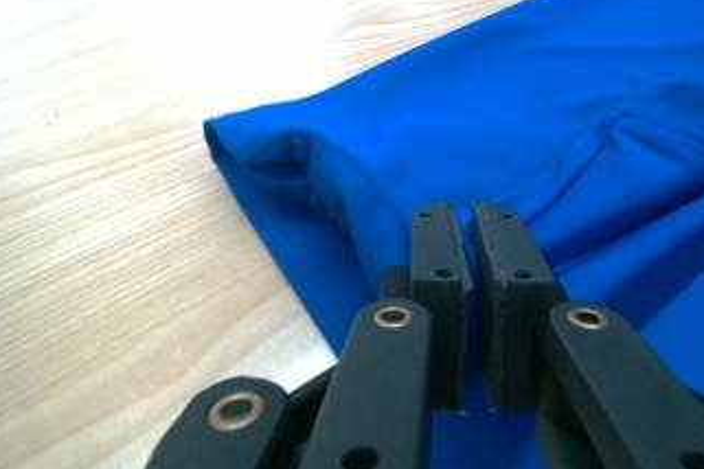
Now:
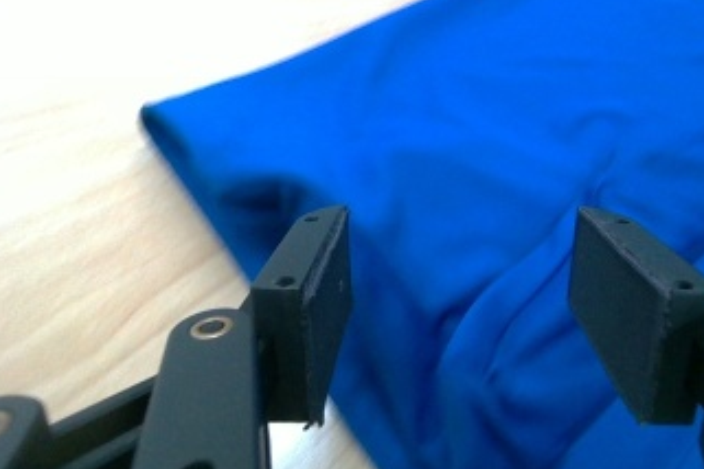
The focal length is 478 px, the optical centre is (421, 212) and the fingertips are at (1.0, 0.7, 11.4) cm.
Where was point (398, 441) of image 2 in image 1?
out of view
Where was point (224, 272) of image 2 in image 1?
[294, 307]
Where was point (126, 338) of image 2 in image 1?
[212, 361]
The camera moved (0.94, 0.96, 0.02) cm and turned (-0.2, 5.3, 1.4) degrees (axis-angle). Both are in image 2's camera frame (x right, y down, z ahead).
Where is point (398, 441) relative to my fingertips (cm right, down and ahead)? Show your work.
Match in image 1: out of view, so can't triangulate
Estimated depth ≈ 10.5 cm
Right of the camera = (x - centre x) × depth / focal length = (398 - 421) × 10.5 / 478 = -0.5 cm
Down from the camera = (y - centre y) × depth / focal length = (441 - 212) × 10.5 / 478 = 5.0 cm
From the fingertips = (right, down, depth) - fingertips = (-0.5, 5.0, 10.5) - (1.0, 0.7, 11.4) = (-1.5, 4.3, -0.9) cm
Between the fingers? no
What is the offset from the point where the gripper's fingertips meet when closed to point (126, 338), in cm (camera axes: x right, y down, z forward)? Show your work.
Match in image 1: (212, 361)
Lens distortion: small
With the camera's turn undone = (212, 361) rotated by (0.2, -5.3, -1.4) degrees = (161, 372)
Disparity in x = 161 - 126 = 35 px
Pixels from centre = 161 - 421 = -260 px
Depth = (focal length × move right - pixels from centre × move ahead) / disparity = (478 × 0.94 - (-260) × 0.02) / 35 = (449.32 - (-5.2)) / 35 = 454.52 / 35 = 13.0 cm
Right of the camera = (x - centre x) × depth / focal length = (126 - 421) × 13.0 / 478 = -8.0 cm
Down from the camera = (y - centre y) × depth / focal length = (338 - 212) × 13.0 / 478 = 3.4 cm
From the fingertips = (right, down, depth) - fingertips = (-8.0, 3.4, 13.0) - (1.0, 0.7, 11.4) = (-9.0, 2.7, 1.6) cm
Between the fingers? no
